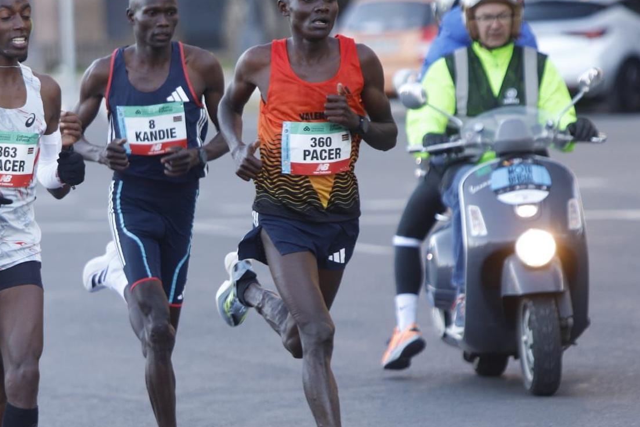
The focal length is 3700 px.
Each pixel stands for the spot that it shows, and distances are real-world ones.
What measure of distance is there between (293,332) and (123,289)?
30.1 inches

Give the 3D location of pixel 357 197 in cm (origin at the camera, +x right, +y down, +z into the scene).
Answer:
(14, -6, 1370)

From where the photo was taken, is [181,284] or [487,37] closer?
[181,284]

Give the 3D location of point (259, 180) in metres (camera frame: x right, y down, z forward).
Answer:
(-0.22, -0.12, 13.35)

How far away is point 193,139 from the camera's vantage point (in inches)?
547

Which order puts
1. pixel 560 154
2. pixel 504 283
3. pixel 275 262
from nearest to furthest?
pixel 275 262, pixel 504 283, pixel 560 154

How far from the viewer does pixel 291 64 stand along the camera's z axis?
13.3m

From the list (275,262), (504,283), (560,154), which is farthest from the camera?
(560,154)

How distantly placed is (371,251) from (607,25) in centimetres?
2114

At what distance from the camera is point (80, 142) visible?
13793 mm

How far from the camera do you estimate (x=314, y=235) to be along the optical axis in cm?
1325

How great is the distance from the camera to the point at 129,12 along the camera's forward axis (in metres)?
13.5

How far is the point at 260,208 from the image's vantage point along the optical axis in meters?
13.3

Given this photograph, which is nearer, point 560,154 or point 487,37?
point 487,37

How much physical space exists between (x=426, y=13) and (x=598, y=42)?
410 cm

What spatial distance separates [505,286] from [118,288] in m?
3.21

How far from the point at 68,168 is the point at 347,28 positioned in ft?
129

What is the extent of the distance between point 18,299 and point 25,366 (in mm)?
340

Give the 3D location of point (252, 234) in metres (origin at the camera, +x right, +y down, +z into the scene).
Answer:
(-0.25, 0.08, 13.55)

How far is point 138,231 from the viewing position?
13.6 metres

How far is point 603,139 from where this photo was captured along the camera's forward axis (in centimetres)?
1689

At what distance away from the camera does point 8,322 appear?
11.9 m

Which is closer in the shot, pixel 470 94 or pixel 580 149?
pixel 470 94
